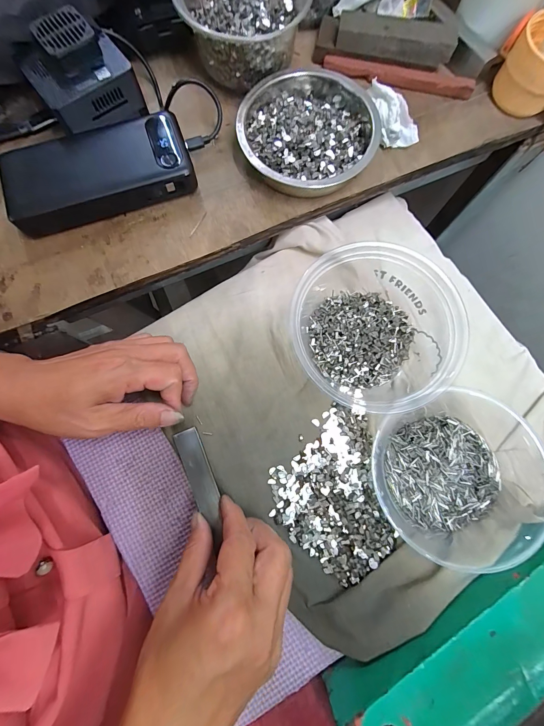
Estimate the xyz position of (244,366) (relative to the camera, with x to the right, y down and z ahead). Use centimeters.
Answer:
(-2.5, 0.3, 28.1)

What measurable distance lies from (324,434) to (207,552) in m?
0.125

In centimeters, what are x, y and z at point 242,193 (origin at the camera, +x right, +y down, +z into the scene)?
(-2.7, -15.6, 28.9)

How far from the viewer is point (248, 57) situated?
268 mm

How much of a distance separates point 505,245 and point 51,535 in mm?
616

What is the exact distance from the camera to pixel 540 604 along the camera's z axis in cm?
20.5

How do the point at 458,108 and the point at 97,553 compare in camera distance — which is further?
the point at 458,108

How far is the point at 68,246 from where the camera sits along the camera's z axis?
27.6 centimetres

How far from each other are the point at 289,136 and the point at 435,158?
0.145 meters

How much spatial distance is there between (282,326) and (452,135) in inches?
9.91

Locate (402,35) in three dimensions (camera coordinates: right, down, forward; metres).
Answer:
(0.122, -0.306, 0.293)

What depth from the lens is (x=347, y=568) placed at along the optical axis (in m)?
0.242

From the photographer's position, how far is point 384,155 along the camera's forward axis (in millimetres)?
298

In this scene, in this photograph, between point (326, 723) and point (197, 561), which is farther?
point (326, 723)

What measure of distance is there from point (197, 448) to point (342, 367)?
14.2cm

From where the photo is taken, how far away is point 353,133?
286 millimetres

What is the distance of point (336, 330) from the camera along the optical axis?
280mm

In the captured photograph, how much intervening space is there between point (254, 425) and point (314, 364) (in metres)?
0.075

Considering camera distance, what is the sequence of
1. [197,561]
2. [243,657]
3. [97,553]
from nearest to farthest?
[243,657]
[197,561]
[97,553]

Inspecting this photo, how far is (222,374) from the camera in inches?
11.03

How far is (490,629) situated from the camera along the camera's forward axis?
0.660 ft

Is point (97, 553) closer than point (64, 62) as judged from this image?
Yes

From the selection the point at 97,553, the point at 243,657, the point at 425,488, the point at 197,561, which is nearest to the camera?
the point at 243,657
